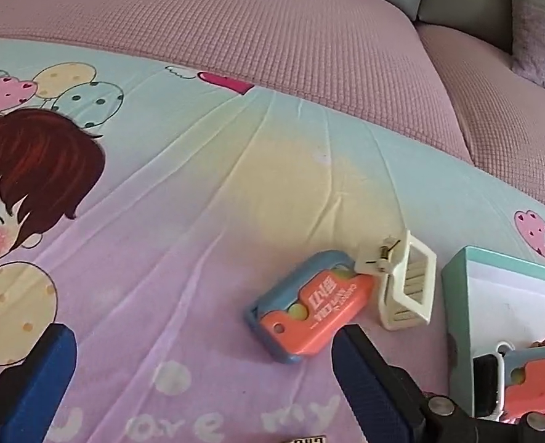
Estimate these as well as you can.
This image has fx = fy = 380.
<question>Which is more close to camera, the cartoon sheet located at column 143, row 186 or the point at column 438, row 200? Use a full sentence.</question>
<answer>When the cartoon sheet located at column 143, row 186 and the point at column 438, row 200 are compared by distance to the camera, the closer is the cartoon sheet located at column 143, row 186.</answer>
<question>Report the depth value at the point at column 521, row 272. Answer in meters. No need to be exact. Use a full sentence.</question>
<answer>The range from the camera to the point at column 521, row 272 is 0.25m.</answer>
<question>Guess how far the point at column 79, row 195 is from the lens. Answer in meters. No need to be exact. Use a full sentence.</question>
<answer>The point at column 79, row 195 sits 0.22m from the camera.</answer>
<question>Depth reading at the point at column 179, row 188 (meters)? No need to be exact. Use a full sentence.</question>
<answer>The estimated depth of the point at column 179, row 188 from the camera is 0.24m.</answer>
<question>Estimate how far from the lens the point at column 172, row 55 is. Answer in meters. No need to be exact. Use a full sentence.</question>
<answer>The point at column 172, row 55 lies at roughly 0.36m from the camera.</answer>
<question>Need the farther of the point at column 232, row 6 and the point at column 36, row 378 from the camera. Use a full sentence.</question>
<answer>From the camera's viewpoint, the farther of the point at column 232, row 6 and the point at column 36, row 378 is the point at column 232, row 6.</answer>
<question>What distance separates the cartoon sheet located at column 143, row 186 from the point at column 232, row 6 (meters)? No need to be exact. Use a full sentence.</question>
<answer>From the cartoon sheet located at column 143, row 186 to the point at column 232, row 6 it is 0.34m.</answer>
